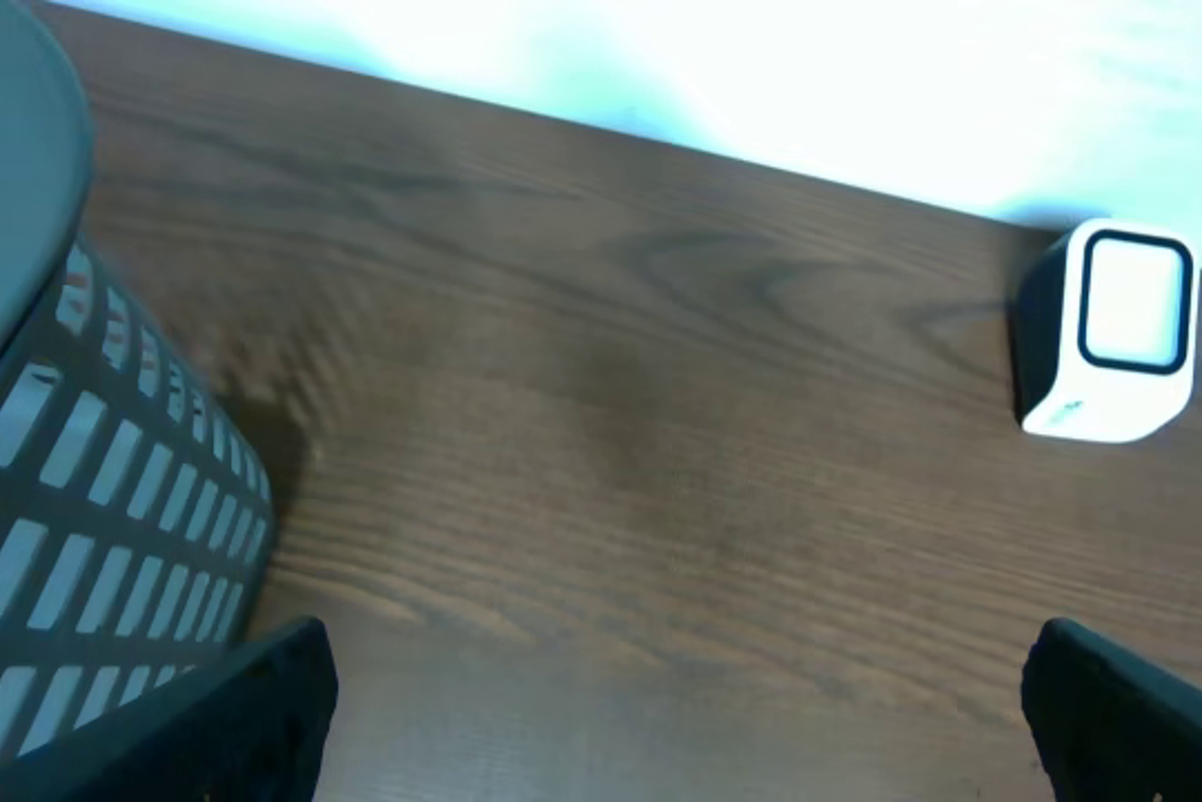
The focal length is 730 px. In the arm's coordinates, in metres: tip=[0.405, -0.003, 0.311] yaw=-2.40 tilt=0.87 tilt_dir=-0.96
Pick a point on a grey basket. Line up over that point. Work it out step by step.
Grey basket: pixel (116, 491)
Spot straight below the gripper: (581, 695)
Gap right in the picture ≈ -0.156 m
Gap up in the picture ≈ 0.055 m
Picture right, in the arm's axes = (cos(yaw), sin(yaw)) = (cos(-2.40), sin(-2.40)) = (-0.737, -0.675)
Picture up, in the arm's axes = (-sin(yaw), cos(yaw)) = (0.675, -0.737)
Move = gap right * picture right + gap up * picture up = -0.156 * (-0.737, -0.675) + 0.055 * (0.675, -0.737) = (0.152, 0.065) m
New position = tip + move = (0.405, -0.003) + (0.152, 0.065) = (0.557, 0.062) m
Distance to move = sqrt(0.152^2 + 0.065^2) = 0.165 m
Already lined up (within 0.02 m)? 0.165 >= 0.02, so no
